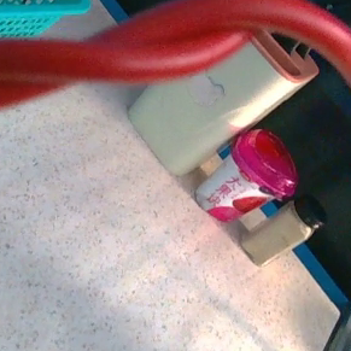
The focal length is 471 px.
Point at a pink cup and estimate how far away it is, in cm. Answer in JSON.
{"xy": [252, 171], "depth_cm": 54.5}
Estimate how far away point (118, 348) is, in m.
0.410
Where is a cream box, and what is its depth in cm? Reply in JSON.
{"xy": [204, 106], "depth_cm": 56.2}
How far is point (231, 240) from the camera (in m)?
0.604
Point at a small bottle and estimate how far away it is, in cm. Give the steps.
Position in the image: (282, 231)
Edges: (245, 251), (322, 206)
Apparent span = sqrt((322 - 245)**2 + (251 - 206)**2) = 89 px
Actual span ~ 11.4 cm
Depth = focal length * actual span / apparent span = 471 * 11.4 / 89 = 60.3 cm
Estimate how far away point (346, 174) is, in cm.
67.9
